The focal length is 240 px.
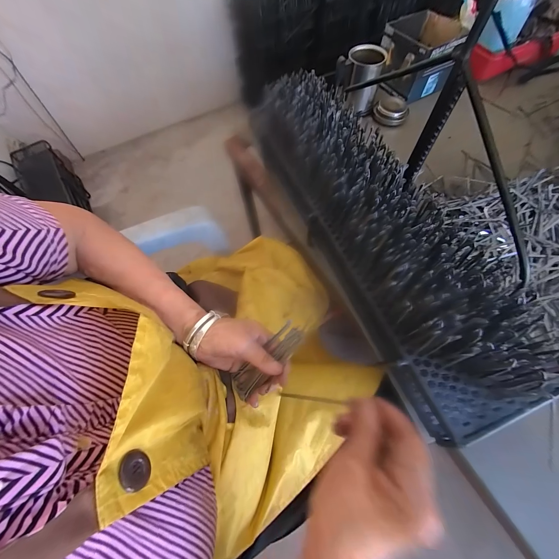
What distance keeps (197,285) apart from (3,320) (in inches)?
9.64

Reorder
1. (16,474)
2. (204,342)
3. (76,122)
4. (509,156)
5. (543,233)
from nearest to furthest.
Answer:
(16,474) → (204,342) → (543,233) → (509,156) → (76,122)

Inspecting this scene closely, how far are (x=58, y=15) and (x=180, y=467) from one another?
1467 mm

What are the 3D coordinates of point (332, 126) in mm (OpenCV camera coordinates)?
(82, -235, 374)

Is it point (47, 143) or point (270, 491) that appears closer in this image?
point (270, 491)

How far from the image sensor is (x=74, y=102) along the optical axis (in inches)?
46.03

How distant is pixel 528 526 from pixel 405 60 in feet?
2.655

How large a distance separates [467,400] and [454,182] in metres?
0.404

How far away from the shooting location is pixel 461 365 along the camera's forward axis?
25.8 cm

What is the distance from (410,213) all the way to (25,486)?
1.257 feet

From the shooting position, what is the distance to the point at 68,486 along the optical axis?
145mm

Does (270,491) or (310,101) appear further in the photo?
(310,101)

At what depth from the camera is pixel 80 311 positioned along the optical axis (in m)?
0.218

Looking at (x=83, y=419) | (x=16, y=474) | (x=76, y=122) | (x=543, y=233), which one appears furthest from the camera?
(x=76, y=122)

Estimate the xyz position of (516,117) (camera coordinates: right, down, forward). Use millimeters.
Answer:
(526, -360, 539)

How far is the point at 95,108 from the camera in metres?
1.202

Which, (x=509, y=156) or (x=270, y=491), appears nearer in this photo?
(x=270, y=491)

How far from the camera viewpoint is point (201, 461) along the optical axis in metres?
0.221

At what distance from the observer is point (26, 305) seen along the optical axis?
186mm

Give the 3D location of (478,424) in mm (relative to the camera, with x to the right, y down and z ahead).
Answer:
(193, 141, 236)

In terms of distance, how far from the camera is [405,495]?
0.147m

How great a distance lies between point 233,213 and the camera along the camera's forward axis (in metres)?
1.200
